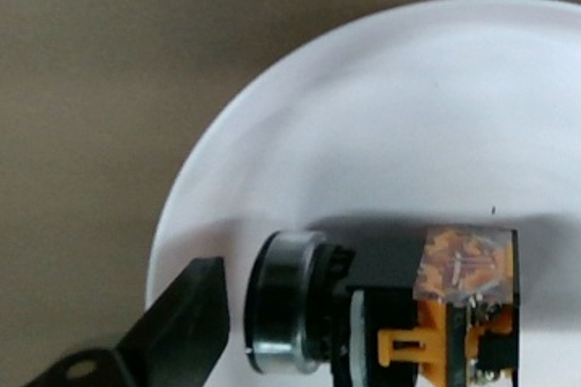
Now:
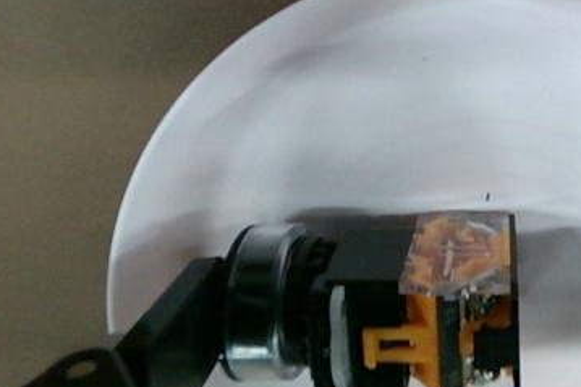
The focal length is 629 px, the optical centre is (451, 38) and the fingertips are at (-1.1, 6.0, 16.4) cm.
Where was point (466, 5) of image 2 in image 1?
[475, 36]
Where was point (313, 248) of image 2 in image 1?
[333, 255]
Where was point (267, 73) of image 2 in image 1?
[294, 97]
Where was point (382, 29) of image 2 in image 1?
[398, 58]
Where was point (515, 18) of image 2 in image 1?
[518, 48]
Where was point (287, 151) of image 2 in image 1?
[313, 164]
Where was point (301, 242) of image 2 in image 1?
[323, 248]
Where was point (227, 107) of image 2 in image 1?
[257, 127]
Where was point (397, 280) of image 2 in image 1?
[411, 287]
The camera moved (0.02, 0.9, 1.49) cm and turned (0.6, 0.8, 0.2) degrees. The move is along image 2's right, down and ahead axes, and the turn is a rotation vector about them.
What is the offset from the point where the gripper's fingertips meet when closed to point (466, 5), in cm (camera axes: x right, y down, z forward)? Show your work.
In image 1: (475, 36)
Lens distortion: small
Corrected for the turn = (475, 36) rotated by (-0.6, -0.8, -0.2) degrees = (466, 43)
Disparity in y = 43 - 5 = 38 px
Pixels from centre = 43 - 38 = 5 px
Depth = (focal length * move down - pixels from centre * move ahead) / disparity = (629 * 0.9 - 5 * 1.49) / 38 = (566.1 - 7.45) / 38 = 558.65 / 38 = 14.7 cm
Right of the camera = (x - centre x) * depth / focal length = (466 - 451) * 14.7 / 629 = 0.4 cm
Down from the camera = (y - centre y) * depth / focal length = (5 - 38) * 14.7 / 629 = -0.8 cm
From the fingertips = (right, down, depth) - fingertips = (0.4, -0.8, 14.7) - (-1.1, 6.0, 16.4) = (1.5, -6.8, -1.7) cm
Between the fingers? no
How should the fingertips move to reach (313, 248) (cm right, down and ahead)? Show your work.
In image 1: (333, 255)
Lens distortion: small
Corrected for the turn = (333, 255) rotated by (-0.6, -0.8, -0.2) degrees = (324, 263)
Disparity in y = 263 - 248 = 15 px
Pixels from centre = 263 - 38 = 225 px
Depth = (focal length * move down - pixels from centre * move ahead) / disparity = (629 * 0.9 - 225 * 1.49) / 15 = (566.1 - 335.25) / 15 = 230.85 / 15 = 15.4 cm
Right of the camera = (x - centre x) * depth / focal length = (313 - 451) * 15.4 / 629 = -3.4 cm
Down from the camera = (y - centre y) * depth / focal length = (248 - 38) * 15.4 / 629 = 5.1 cm
From the fingertips = (right, down, depth) - fingertips = (-3.4, 5.1, 15.4) - (-1.1, 6.0, 16.4) = (-2.3, -0.9, -1.0) cm
Between the fingers? maybe
